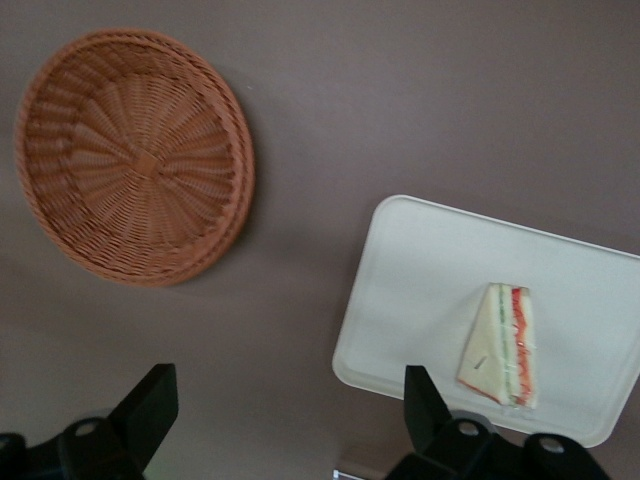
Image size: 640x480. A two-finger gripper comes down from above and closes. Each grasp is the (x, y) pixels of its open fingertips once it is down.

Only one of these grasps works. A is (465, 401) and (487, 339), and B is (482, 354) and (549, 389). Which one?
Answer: B

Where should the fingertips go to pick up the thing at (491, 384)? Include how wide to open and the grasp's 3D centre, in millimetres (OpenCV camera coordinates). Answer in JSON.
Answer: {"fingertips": [[465, 393], [546, 397]], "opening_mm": 89, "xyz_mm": [208, 171, 438]}

